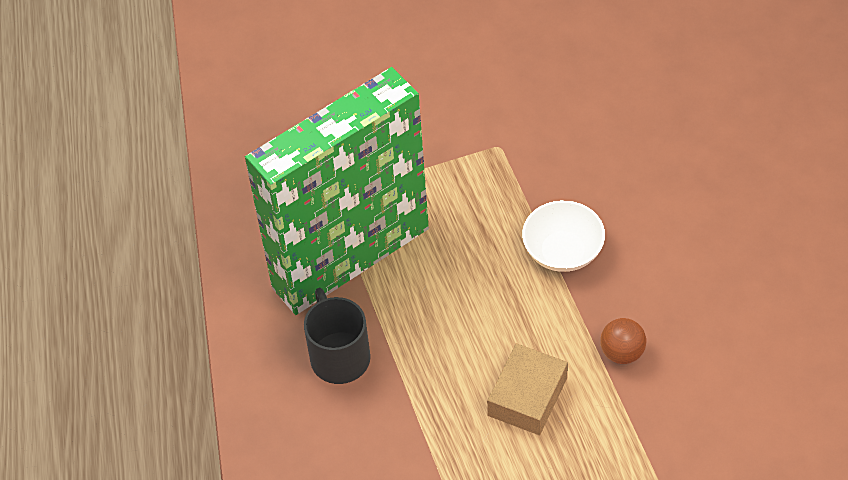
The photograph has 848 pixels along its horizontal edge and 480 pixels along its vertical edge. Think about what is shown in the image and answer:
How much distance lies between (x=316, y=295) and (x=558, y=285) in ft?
1.023

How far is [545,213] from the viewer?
93.65 inches

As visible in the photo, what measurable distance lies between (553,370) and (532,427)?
0.074 m

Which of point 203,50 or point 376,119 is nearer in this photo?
point 376,119

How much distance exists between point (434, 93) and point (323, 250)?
0.367 m

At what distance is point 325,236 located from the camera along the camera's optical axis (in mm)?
2255

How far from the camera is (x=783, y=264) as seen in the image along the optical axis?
2349 mm

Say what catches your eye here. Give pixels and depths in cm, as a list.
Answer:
- bowl (563,235): 238.5 cm
- ball (623,341): 223.4 cm

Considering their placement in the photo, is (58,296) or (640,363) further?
(58,296)

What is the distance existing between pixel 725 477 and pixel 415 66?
0.750m

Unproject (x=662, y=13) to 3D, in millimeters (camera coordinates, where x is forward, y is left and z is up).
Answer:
(2601, -339, 322)

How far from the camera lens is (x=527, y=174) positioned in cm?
244.9

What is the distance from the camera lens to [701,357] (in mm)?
2276

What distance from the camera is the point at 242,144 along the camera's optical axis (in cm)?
250.0

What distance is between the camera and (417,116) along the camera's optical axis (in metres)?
2.206

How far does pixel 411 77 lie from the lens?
8.380 feet

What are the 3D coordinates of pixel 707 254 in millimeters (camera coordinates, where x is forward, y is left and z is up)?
(2363, -366, -19)

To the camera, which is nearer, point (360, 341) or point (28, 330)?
point (360, 341)
